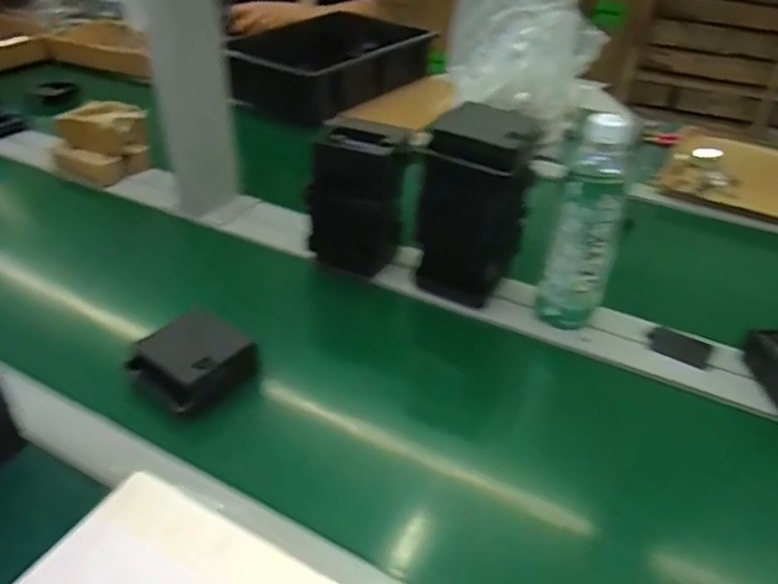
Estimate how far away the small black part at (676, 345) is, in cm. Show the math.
Opposite edges: (646, 334), (709, 358)
Physical size ~ 6.9 cm
Size in pixels = sqrt((709 - 646)**2 + (358 - 334)**2) = 67 px
Focal length ~ 610 px
Depth = focal length * physical size / size in pixels = 610 * 6.9 / 67 = 62.8 cm
